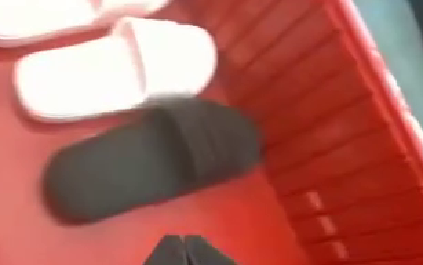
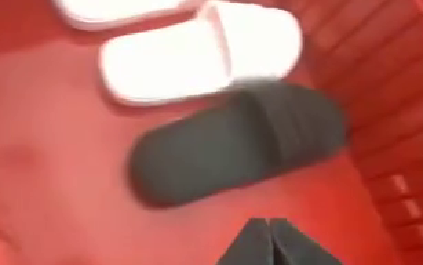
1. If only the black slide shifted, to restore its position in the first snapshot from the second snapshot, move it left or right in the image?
Left
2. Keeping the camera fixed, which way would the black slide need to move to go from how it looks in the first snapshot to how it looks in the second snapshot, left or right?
Right
